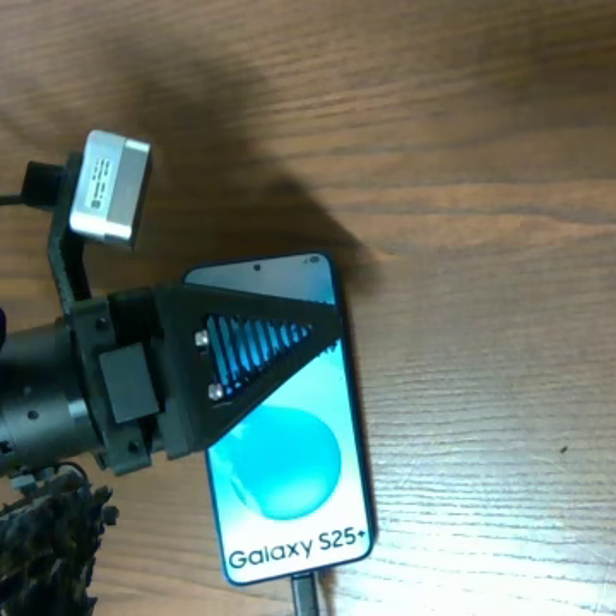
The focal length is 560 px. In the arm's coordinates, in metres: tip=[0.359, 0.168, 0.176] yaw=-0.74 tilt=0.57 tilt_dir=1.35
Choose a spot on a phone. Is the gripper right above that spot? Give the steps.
Phone: pixel (284, 461)
Spot straight below the gripper: (467, 399)
Offset right in the picture: about -0.091 m
Offset up in the picture: about -0.034 m
Picture right, in the arm's axes = (cos(yaw), sin(yaw)) = (cos(-0.74), sin(-0.74)) = (0.738, -0.674)
Picture up, in the arm's axes = (-sin(yaw), cos(yaw)) = (0.674, 0.738)
Move = offset right * picture right + offset up * picture up = -0.091 * (0.738, -0.674) + (-0.034) * (0.674, 0.738) = (-0.090, 0.036) m
Goal = tip + move = (0.359, 0.168) + (-0.090, 0.036) = (0.269, 0.204) m
Length of the move = sqrt((-0.090)^2 + 0.036^2) = 0.097 m
Lined up (within 0.02 m)? 0.097 >= 0.02, so no
